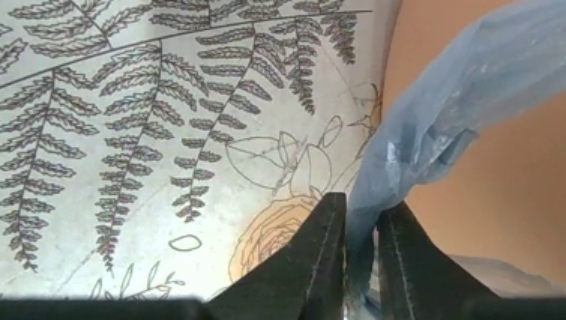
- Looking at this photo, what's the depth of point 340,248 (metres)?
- I'd say 0.13 m.
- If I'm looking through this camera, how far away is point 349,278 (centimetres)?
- It's about 14 cm away.
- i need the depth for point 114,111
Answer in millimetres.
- The camera is 152 mm from point 114,111.
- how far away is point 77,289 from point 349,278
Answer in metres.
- It comes to 0.07 m.
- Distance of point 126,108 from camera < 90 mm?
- no
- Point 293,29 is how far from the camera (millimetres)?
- Roughly 173 mm from the viewpoint.
